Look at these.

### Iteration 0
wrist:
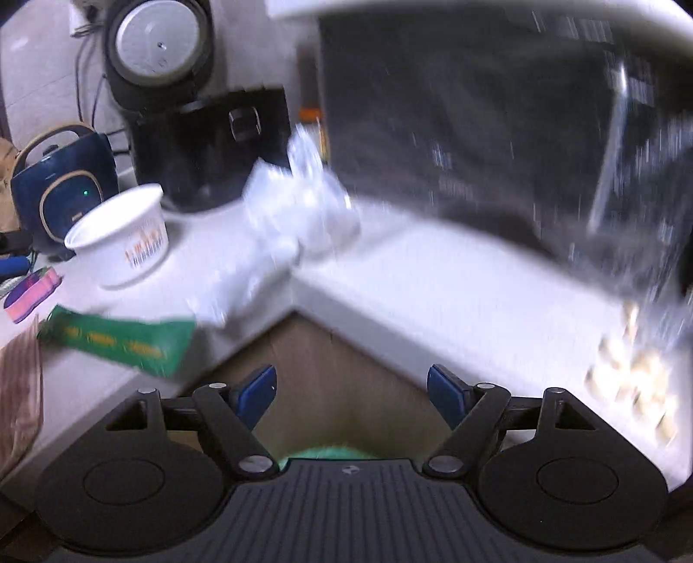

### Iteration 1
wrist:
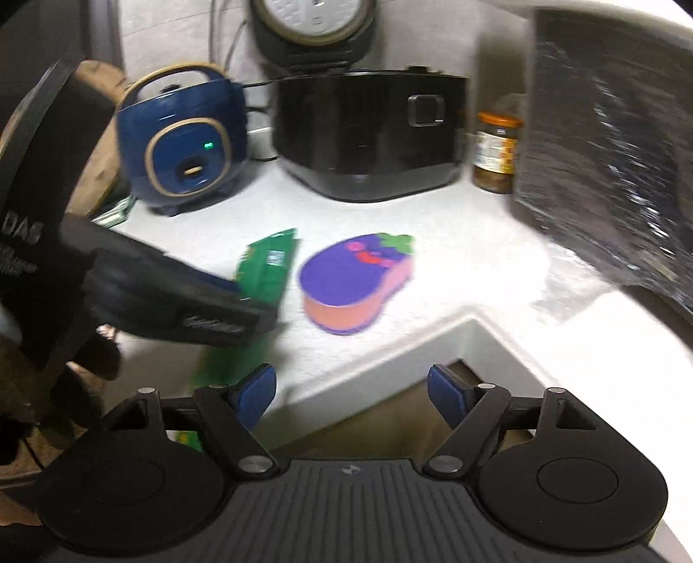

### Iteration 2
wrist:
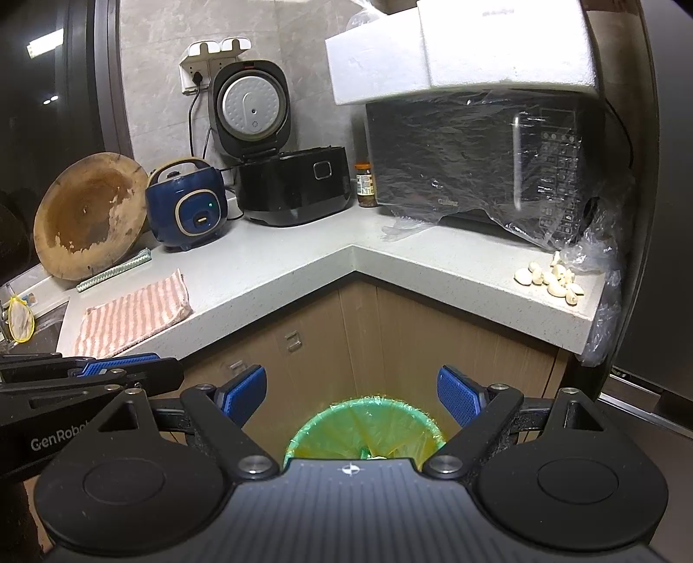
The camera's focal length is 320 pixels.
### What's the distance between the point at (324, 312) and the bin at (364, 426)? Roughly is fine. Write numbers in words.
twelve inches

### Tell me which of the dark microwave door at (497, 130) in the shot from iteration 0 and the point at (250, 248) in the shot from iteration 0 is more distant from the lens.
the point at (250, 248) in the shot from iteration 0

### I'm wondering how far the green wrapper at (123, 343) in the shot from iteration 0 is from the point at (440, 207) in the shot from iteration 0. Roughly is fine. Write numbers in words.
fourteen inches

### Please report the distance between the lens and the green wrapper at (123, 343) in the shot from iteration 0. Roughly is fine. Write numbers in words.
nine inches

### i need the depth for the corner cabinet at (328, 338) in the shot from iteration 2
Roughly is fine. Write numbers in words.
twenty-five inches

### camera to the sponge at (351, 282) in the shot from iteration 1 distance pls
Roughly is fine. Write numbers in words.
nine inches

